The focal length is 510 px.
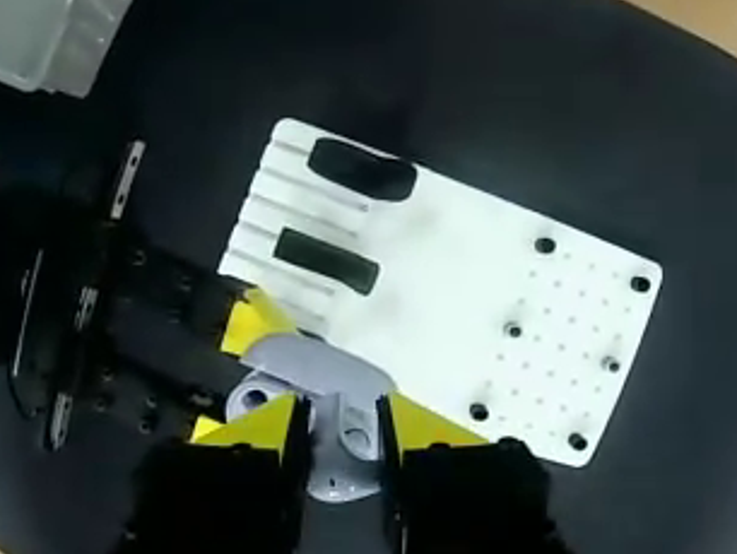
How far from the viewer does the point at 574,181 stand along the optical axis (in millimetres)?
336

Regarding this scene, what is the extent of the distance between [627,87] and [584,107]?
4.4 cm

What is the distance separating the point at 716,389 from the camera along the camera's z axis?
33.8 centimetres

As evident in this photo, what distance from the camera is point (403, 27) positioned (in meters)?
0.335

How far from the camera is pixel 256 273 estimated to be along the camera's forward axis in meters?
0.336

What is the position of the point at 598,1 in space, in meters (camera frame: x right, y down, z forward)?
(0.185, -0.212, 0.330)

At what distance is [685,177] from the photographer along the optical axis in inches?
13.11

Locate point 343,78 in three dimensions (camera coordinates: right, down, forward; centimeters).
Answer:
(-1.8, -13.9, 33.8)

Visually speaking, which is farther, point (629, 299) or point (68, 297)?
point (629, 299)

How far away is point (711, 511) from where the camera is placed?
342mm

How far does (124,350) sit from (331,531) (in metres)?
0.249

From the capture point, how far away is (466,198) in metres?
0.331

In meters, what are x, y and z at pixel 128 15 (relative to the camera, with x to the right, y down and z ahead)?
(-0.195, -0.206, 0.339)

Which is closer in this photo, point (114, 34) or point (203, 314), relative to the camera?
point (203, 314)

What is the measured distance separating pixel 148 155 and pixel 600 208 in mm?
332

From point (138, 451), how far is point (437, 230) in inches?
11.02

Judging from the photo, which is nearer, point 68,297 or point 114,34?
point 68,297

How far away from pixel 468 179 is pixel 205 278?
0.224 metres

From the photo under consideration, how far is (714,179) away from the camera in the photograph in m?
0.332

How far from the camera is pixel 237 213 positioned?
0.343 metres

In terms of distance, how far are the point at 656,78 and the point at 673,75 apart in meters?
0.018
